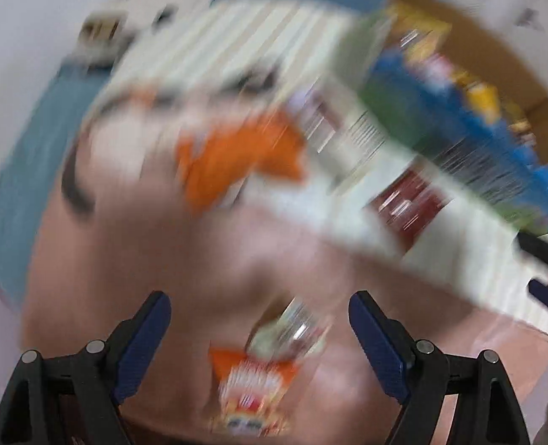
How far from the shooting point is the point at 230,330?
0.640 feet

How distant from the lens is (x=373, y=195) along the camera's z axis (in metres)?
0.227

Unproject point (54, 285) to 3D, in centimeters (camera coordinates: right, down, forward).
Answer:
(-21.0, 6.2, 17.8)

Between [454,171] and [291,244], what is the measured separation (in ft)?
0.680

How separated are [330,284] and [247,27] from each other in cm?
30.8

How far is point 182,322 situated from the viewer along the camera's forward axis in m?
0.193

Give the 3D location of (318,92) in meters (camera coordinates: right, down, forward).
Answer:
(0.043, -0.120, 0.217)

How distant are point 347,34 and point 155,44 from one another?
0.824ft

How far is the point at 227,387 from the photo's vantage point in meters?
0.185

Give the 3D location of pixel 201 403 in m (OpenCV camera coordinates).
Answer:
(-0.063, 0.165, 0.186)

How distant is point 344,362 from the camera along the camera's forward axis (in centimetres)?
20.5

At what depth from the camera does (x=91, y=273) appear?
0.183 m

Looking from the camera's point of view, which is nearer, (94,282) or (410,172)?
(94,282)

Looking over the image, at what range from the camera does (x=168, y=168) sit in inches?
7.97

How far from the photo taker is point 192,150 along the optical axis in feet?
0.662

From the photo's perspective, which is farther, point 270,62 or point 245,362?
point 270,62

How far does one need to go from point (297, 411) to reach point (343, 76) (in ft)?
1.096

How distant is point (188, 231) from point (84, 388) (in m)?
0.159

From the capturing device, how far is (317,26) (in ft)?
0.851

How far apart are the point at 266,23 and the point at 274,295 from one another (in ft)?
1.032

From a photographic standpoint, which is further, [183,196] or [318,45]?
[318,45]
